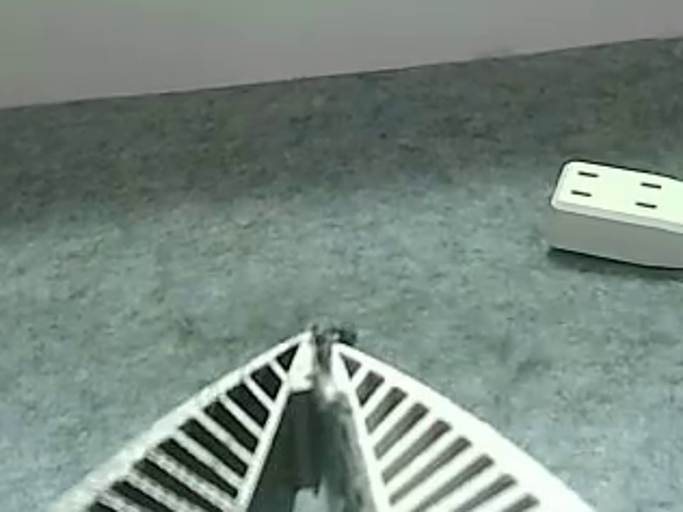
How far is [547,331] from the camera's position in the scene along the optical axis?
31.2 cm

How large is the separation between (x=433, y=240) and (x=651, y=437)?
114 millimetres

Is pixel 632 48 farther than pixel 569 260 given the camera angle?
Yes

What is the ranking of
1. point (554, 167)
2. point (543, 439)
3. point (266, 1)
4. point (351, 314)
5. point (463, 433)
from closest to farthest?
point (463, 433) < point (543, 439) < point (351, 314) < point (554, 167) < point (266, 1)

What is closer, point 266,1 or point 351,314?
point 351,314

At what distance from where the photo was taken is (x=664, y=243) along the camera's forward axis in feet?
1.054

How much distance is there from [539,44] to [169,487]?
1.282ft

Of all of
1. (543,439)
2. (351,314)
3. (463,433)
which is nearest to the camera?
(463,433)

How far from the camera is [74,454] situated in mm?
298

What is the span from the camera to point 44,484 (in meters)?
0.291

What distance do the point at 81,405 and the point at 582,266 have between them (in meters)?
0.173

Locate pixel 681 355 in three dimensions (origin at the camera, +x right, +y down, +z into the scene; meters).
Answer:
(0.103, 0.030, 0.297)

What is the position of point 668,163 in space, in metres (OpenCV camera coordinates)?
(0.127, -0.036, 0.377)

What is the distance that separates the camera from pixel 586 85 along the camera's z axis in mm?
431

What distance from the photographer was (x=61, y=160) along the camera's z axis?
44.0 centimetres

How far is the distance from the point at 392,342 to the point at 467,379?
30mm

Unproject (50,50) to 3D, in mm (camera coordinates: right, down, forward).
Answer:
(-140, -99, 469)

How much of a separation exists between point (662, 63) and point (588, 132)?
6.6 cm

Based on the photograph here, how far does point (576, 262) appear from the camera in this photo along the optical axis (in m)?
0.337

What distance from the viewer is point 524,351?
307 mm

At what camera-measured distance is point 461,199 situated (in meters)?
0.377

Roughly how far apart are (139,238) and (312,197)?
70mm

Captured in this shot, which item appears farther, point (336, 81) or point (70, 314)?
point (336, 81)
